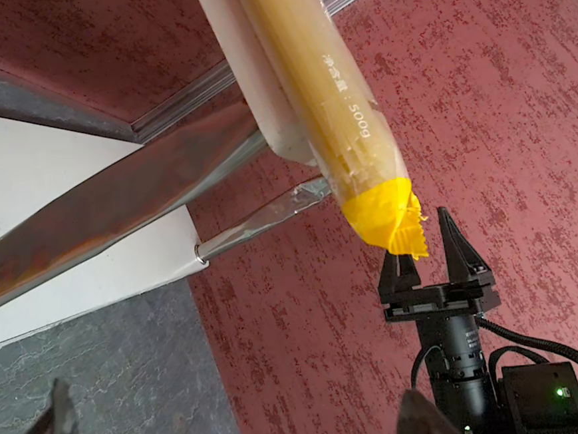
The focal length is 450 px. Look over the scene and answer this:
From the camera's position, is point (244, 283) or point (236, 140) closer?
point (236, 140)

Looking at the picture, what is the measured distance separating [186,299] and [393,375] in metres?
0.334

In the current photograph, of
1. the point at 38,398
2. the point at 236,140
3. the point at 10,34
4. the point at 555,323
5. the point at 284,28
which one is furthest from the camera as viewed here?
the point at 555,323

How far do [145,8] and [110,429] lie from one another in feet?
1.612

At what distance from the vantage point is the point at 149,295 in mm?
643

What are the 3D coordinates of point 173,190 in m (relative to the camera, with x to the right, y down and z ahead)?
(-0.052, -0.012, 0.195)

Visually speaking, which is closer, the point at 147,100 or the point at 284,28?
the point at 284,28

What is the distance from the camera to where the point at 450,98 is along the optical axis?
2.368ft

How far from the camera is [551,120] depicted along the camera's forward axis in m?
0.685

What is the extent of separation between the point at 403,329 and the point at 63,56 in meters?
0.629

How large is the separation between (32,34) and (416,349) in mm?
683

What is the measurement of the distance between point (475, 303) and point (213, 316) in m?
0.483

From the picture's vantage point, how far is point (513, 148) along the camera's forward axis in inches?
27.39

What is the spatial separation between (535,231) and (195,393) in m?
0.524

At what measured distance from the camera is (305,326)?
0.769m

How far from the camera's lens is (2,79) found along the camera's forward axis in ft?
1.747

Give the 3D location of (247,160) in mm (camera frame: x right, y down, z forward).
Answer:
(-19, -23, 191)

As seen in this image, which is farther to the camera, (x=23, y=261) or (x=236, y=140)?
(x=23, y=261)

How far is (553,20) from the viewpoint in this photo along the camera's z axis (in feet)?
2.253

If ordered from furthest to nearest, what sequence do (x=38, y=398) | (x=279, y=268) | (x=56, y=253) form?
(x=279, y=268)
(x=38, y=398)
(x=56, y=253)

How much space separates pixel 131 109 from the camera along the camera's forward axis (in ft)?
2.640

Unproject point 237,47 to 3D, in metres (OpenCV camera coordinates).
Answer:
(-0.021, -0.063, 0.171)

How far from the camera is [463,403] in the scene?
0.467 meters
